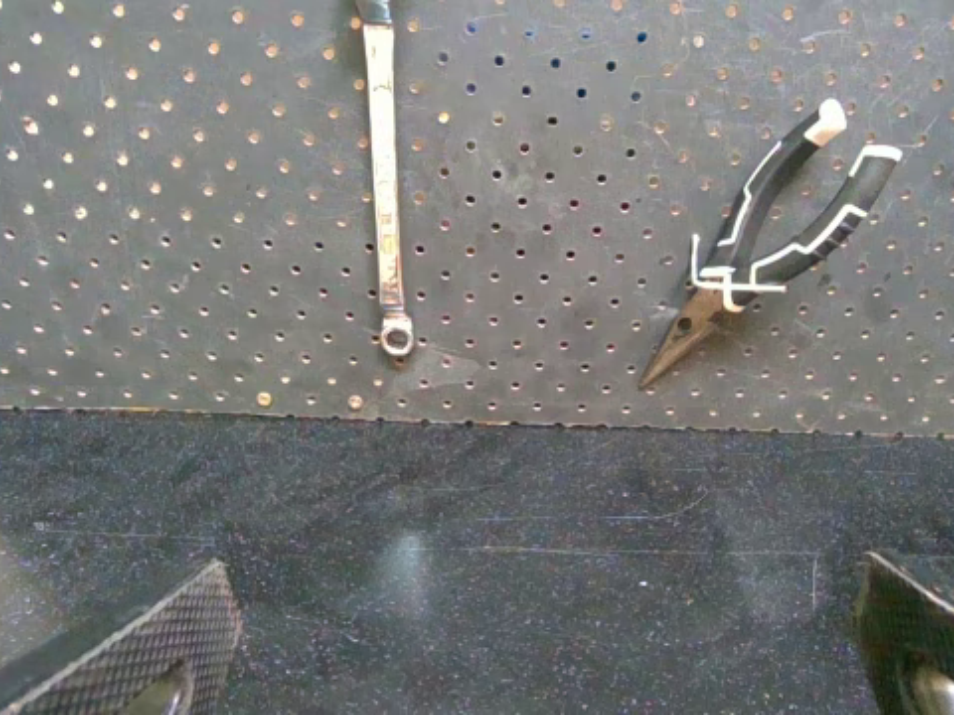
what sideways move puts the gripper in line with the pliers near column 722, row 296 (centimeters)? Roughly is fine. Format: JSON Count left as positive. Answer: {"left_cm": -8}
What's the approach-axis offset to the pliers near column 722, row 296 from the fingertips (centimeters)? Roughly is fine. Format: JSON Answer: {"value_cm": 23}
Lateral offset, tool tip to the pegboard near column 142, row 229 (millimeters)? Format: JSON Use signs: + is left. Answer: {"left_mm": 213}
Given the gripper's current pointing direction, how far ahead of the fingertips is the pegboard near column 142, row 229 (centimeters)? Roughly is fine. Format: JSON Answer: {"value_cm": 24}
